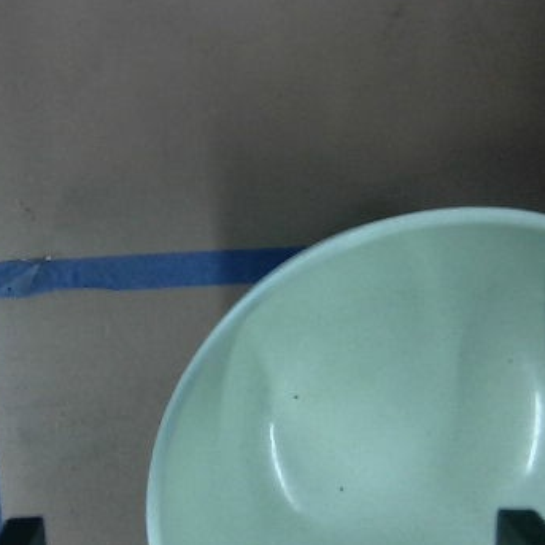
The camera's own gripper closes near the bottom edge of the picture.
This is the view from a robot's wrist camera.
Operator: Report the horizontal and vertical correction that brings the gripper in line with the bowl @ (439, 369).
Robot: right by 0.053m and up by 0.022m
Operator: How far ahead of your fingertips is the bowl @ (439, 369), counting only the way the gripper faces?
Robot: 0.053m
